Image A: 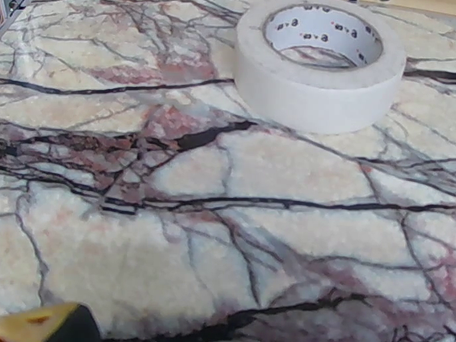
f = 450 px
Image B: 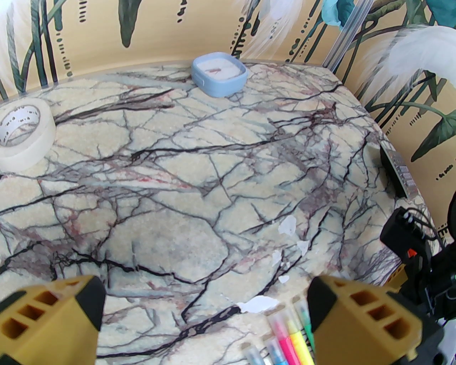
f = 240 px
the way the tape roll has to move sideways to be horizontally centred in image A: left.
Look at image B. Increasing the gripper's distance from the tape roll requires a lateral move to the right.
